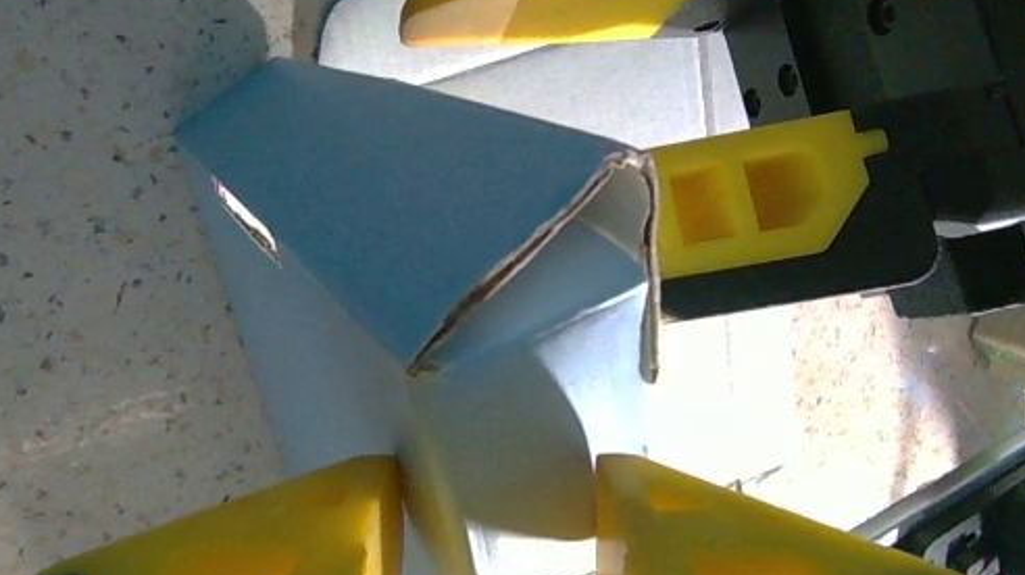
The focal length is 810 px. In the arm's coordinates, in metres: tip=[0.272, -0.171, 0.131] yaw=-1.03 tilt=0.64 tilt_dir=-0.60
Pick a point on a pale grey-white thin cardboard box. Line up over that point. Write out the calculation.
Pale grey-white thin cardboard box: at (421, 223)
Where the gripper would land: (494, 498)
Error right in the picture ≈ -0.003 m
Error up in the picture ≈ 0.031 m
Picture right, in the arm's axes = (cos(yaw), sin(yaw)) = (cos(-1.03), sin(-1.03)) = (0.515, -0.857)
Picture up, in the arm's axes = (-sin(yaw), cos(yaw)) = (0.857, 0.515)
Move = error right · picture right + error up · picture up = -0.003 · (0.515, -0.857) + 0.031 · (0.857, 0.515) = (0.025, 0.019) m
New position = tip + move = (0.272, -0.171) + (0.025, 0.019) = (0.297, -0.152) m
Distance to move = √(0.025² + 0.019²) = 0.031 m
Lined up before the move (within 0.02 m)? 0.031 ≥ 0.02, so no
